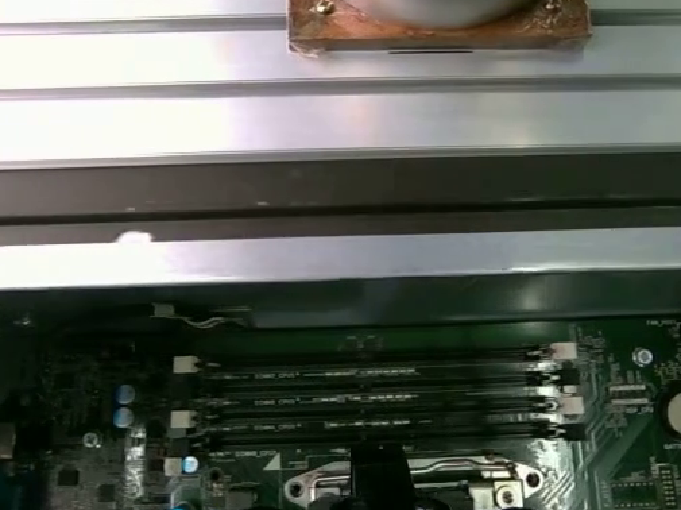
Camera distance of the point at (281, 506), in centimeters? 20.8 cm.
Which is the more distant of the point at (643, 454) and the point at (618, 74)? The point at (618, 74).
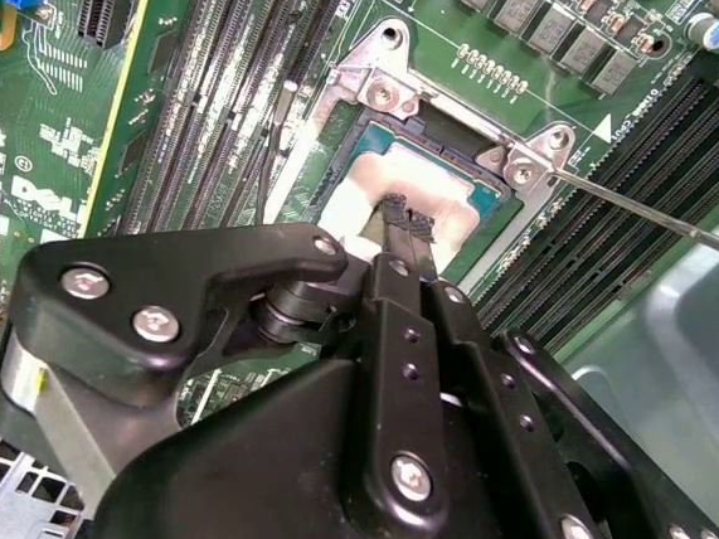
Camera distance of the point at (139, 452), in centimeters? 6.3 cm.
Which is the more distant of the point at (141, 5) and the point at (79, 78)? The point at (79, 78).
